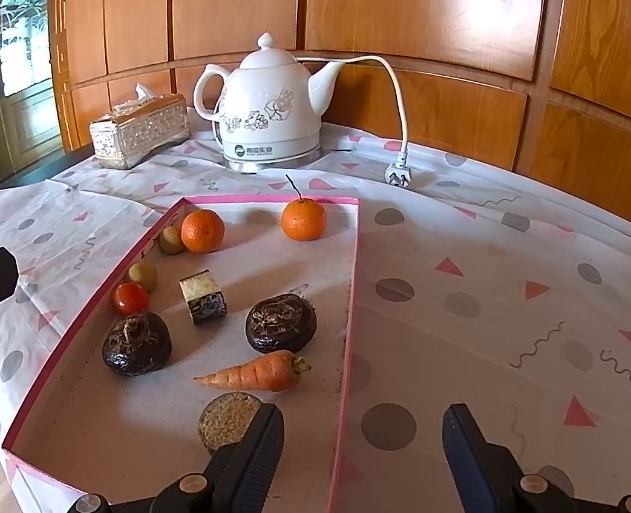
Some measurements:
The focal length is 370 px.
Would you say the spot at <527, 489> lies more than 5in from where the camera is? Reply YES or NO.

NO

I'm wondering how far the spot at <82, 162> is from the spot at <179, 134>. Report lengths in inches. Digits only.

9.8

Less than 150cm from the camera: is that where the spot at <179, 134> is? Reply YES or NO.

YES

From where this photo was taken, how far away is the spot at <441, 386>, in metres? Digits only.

0.204

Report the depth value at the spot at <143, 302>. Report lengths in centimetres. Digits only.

24.9

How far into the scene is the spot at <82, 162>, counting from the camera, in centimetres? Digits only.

68.6

